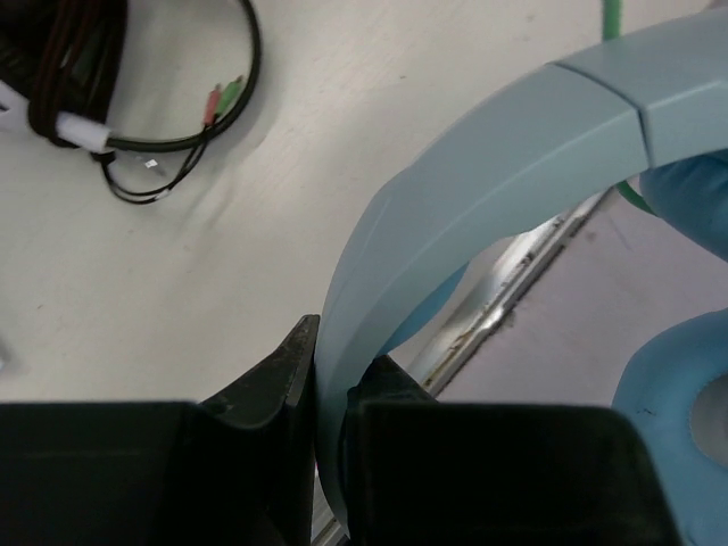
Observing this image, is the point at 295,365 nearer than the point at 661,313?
Yes

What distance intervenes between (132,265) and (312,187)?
155 millimetres

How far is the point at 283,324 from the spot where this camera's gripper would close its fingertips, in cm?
22.3

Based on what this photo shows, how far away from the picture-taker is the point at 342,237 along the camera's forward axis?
35.9 cm

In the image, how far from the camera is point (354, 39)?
0.34m

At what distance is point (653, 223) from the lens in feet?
1.22

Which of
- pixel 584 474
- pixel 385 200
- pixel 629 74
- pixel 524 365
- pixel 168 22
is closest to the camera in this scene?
pixel 584 474

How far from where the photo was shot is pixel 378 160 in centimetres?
35.3

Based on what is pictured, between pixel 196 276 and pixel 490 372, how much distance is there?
0.26 meters

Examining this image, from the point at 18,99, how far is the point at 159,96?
0.10 metres

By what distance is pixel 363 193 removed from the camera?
35.6cm

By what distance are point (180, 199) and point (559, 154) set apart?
1.094 ft

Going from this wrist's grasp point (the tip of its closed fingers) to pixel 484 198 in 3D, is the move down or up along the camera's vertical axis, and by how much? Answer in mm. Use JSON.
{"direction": "up", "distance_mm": 28}

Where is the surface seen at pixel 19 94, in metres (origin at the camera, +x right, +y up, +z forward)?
(-0.199, 0.108, 0.262)

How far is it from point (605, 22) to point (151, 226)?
1.284ft

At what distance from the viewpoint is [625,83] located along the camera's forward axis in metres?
0.06

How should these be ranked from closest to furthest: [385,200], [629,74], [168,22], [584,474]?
[584,474] → [629,74] → [385,200] → [168,22]

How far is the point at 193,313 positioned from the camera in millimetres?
359

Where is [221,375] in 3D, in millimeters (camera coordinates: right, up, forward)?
(-110, -81, 367)

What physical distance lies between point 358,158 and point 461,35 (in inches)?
4.88

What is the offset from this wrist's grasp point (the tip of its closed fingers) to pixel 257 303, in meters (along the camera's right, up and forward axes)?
(-0.074, -0.004, 0.212)

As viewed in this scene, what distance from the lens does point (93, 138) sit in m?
0.29

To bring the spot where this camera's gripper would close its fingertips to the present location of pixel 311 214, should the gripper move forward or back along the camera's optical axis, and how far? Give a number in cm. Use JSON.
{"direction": "forward", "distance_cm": 20.6}

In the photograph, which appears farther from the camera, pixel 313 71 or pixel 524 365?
pixel 524 365

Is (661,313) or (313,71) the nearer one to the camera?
(313,71)

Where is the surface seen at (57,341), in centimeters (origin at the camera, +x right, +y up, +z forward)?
(-24.0, -5.2, 35.6)

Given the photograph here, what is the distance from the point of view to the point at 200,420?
4.1cm
